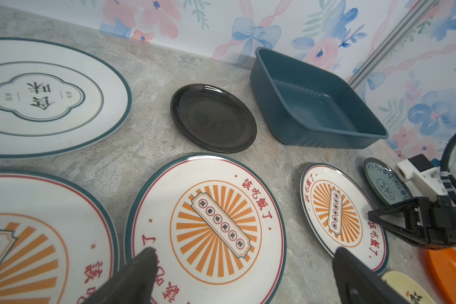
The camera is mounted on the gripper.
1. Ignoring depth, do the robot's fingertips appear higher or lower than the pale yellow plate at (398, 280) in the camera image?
The robot's fingertips are higher in the camera image.
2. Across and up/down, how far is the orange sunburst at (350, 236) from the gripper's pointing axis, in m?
It's 0.17m to the right and 0.17m down.
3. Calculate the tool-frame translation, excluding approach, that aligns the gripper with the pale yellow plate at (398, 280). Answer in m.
Go 0.24m to the right and 0.22m down.
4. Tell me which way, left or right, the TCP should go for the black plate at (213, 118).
It's left for the black plate at (213, 118).
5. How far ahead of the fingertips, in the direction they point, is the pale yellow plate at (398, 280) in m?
Roughly 0.11m ahead of the tips.
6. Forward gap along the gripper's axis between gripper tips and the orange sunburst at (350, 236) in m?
Something like 0.15m.
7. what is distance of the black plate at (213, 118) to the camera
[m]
The depth is 0.33m.
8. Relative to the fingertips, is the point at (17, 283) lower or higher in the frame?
In the frame, the point at (17, 283) appears lower than the fingertips.
